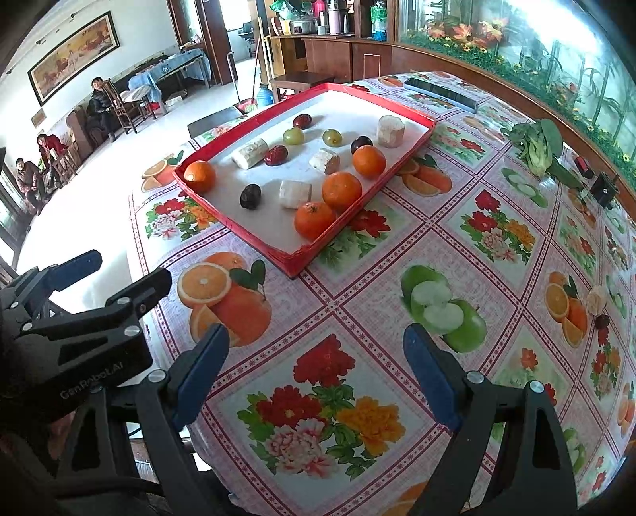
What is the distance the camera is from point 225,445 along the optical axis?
0.122 m

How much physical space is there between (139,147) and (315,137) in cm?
278.5

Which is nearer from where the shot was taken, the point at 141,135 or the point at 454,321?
the point at 454,321

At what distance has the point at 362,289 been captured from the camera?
0.184 meters

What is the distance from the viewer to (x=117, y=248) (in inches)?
46.94

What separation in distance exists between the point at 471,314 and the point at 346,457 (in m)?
0.141

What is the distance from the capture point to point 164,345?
16.3 centimetres

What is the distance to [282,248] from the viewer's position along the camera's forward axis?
7.94 inches

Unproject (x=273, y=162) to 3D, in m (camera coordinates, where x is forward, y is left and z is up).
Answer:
(0.253, 0.046, 0.110)

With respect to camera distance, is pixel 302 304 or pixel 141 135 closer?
pixel 302 304

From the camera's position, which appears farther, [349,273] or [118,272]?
[118,272]

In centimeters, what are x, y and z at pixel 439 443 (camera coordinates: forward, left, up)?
(11.6, -8.5, -12.5)

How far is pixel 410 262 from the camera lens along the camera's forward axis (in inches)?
7.62

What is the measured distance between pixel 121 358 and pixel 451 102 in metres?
0.584

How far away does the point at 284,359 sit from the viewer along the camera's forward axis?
15.7 cm

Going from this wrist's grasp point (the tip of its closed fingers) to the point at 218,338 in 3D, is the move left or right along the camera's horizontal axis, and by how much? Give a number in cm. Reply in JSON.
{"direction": "left", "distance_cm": 4.3}

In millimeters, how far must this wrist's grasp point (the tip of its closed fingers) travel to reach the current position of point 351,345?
46

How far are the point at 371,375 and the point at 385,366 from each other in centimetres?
1.2

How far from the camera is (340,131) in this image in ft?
0.964

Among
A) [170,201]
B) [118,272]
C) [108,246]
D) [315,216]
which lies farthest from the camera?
[108,246]

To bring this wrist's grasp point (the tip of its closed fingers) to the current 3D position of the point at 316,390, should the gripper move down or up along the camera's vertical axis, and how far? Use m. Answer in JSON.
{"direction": "down", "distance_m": 0.048}

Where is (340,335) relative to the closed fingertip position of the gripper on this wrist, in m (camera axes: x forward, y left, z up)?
(0.037, -0.016, -0.015)

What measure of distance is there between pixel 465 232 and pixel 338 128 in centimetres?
21.4

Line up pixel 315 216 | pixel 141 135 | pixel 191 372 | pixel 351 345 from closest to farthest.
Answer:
pixel 191 372 → pixel 351 345 → pixel 315 216 → pixel 141 135

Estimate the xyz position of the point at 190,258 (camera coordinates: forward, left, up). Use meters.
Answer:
(0.202, 0.113, 0.003)

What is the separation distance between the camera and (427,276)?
0.610ft

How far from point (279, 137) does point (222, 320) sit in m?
0.242
